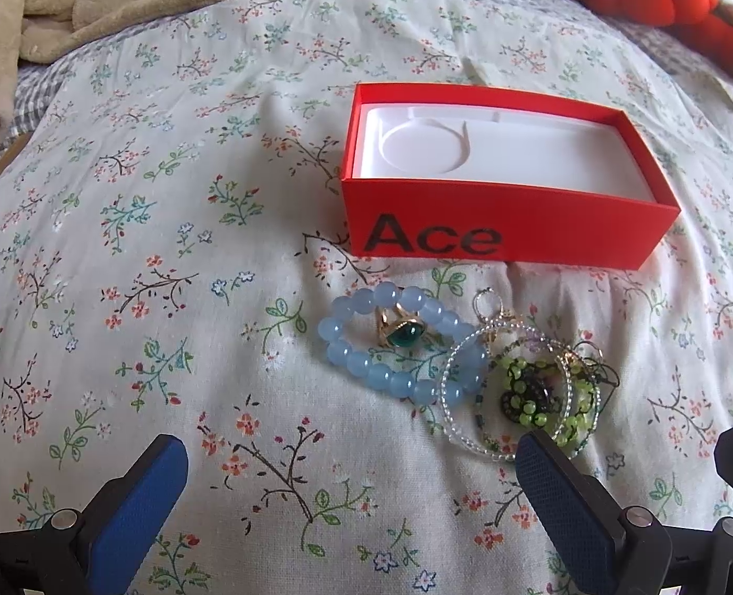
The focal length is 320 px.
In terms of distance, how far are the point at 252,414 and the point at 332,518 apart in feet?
0.19

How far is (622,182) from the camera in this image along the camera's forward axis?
0.610 feet

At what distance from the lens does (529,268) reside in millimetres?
200

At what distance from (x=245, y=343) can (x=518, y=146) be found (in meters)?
0.19

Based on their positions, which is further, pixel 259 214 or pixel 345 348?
pixel 259 214

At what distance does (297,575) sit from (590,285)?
0.661 feet

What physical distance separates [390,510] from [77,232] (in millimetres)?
274

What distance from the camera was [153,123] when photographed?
0.949ft

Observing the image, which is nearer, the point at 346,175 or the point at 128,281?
the point at 346,175

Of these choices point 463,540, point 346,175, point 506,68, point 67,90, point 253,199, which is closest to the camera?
point 463,540

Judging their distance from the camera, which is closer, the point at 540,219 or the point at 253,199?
the point at 540,219

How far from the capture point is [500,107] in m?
0.21

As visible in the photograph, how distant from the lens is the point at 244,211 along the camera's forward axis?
0.23 metres

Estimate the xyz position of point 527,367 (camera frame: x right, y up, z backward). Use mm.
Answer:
(76, -32, -168)

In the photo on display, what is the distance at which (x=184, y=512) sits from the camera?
133 mm

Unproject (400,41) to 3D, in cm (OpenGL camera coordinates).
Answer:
(3.9, 27.7, -35.0)

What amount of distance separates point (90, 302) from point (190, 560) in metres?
0.16

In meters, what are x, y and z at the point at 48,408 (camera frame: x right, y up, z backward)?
(-0.177, -0.060, -0.154)

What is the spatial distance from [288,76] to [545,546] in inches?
16.78

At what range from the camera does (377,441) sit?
15.6 centimetres

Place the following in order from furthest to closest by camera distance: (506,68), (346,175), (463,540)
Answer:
(506,68)
(346,175)
(463,540)

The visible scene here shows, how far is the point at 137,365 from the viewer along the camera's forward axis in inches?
6.68

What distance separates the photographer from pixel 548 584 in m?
0.12
